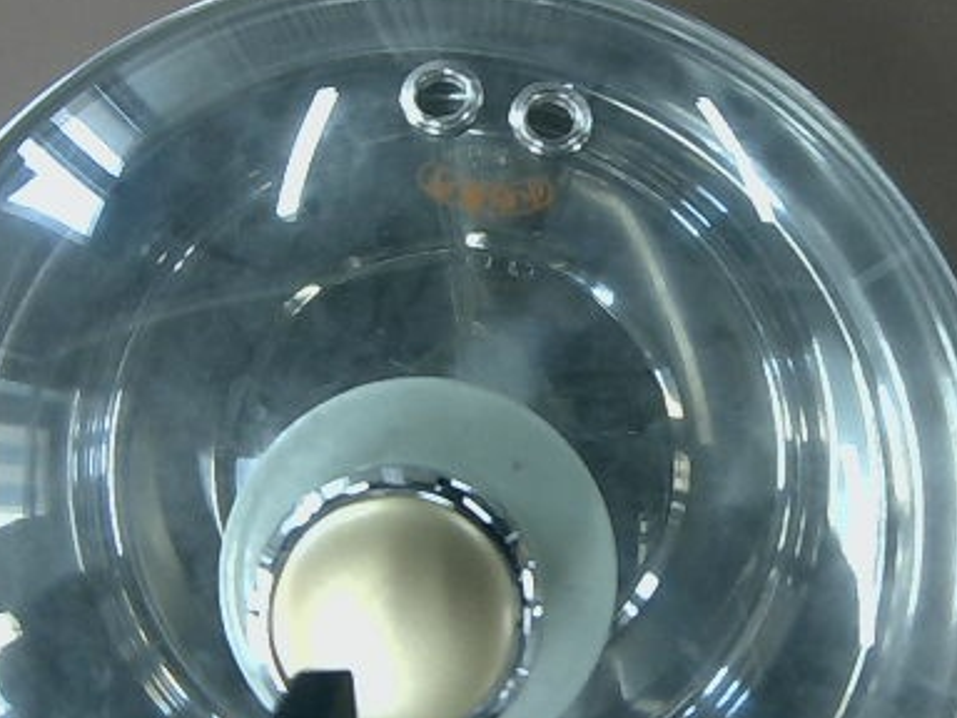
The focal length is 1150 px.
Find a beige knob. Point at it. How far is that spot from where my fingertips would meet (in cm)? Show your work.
Where the fingertips would meet: at (701, 687), depth ~ 16.0 cm
Beige knob: at (395, 612), depth ~ 17.6 cm
Forward = object depth - fingertip depth = 17.6 - 16.0 = 1.6 cm
Right of the fingertips ~ -4.6 cm
Down from the fingertips ~ -0.5 cm
Distance = sqrt(forward**2 + right**2 + down**2) = sqrt(1.6**2 + (-4.6)**2 + (-0.5)**2) = 4.9 cm
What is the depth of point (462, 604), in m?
0.178
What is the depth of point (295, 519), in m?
0.181
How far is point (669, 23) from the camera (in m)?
0.241
